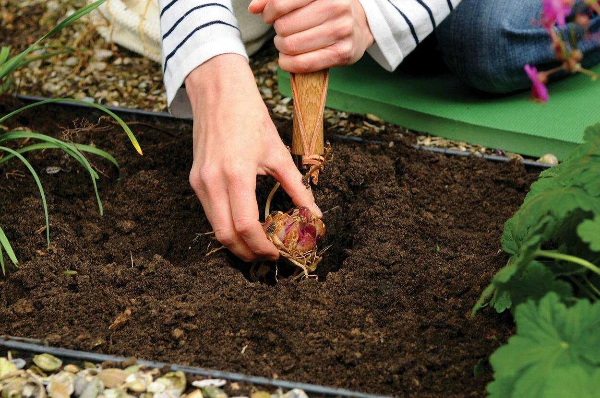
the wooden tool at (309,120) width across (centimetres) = 3.1
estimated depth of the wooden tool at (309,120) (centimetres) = 103.4
